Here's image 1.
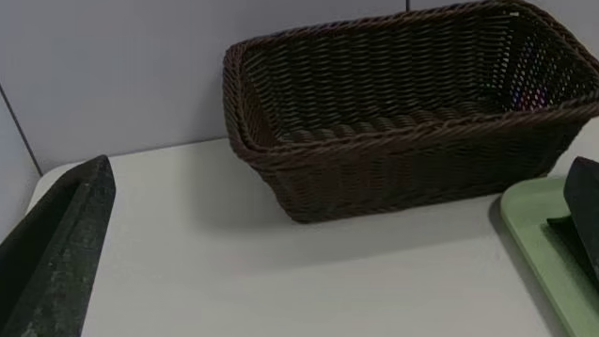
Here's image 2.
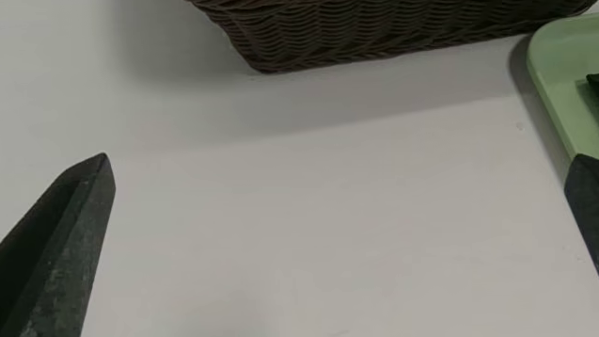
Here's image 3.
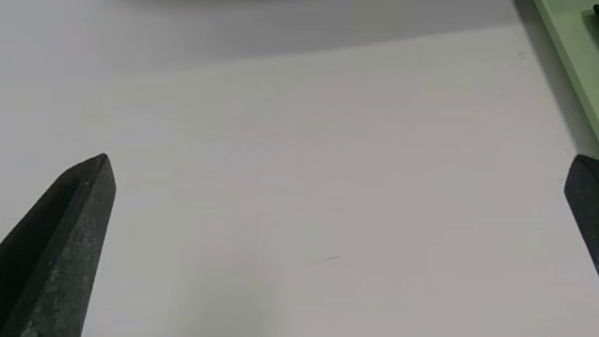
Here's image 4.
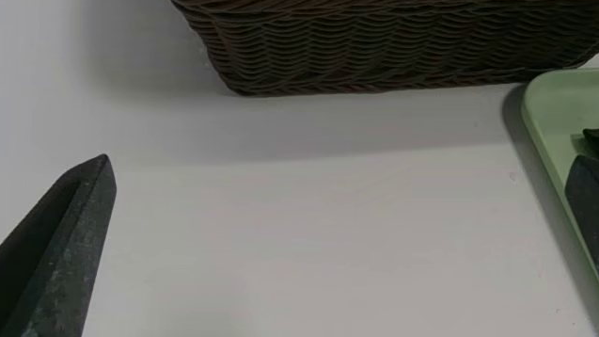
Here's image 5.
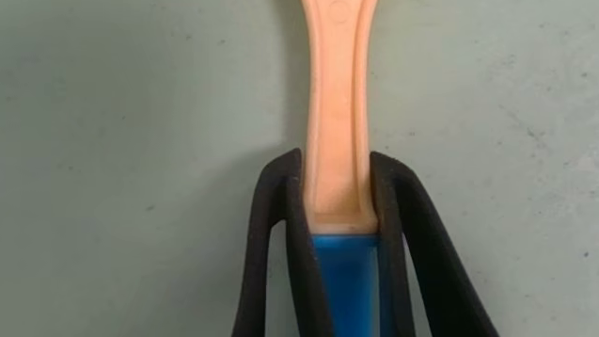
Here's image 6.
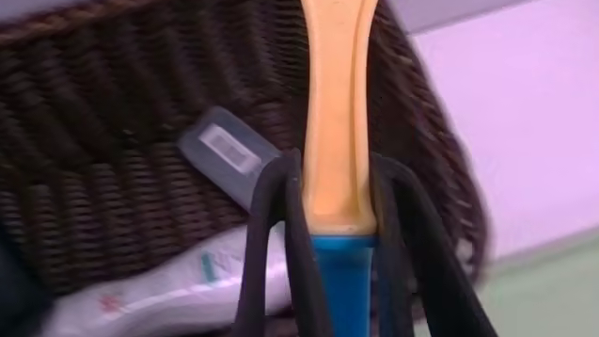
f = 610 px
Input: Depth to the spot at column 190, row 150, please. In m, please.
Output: 0.348
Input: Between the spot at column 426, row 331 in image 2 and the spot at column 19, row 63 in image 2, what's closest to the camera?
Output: spot at column 426, row 331 in image 2
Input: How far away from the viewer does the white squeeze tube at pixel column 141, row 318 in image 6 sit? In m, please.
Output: 0.272
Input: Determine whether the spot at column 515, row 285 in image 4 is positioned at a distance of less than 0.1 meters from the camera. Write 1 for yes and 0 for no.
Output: 0
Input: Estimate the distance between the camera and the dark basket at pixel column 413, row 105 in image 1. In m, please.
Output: 0.614
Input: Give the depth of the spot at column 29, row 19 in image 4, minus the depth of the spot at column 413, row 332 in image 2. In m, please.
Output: 0.104
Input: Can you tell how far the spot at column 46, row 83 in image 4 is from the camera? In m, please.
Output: 0.367
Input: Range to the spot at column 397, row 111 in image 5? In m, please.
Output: 0.123
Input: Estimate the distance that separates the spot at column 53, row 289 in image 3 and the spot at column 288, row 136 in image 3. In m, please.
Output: 0.243
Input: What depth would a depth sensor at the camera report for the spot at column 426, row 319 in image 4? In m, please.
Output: 0.282
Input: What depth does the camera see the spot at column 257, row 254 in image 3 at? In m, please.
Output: 0.290
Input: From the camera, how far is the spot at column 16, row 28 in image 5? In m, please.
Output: 0.131
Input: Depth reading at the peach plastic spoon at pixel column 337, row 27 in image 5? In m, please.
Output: 0.111
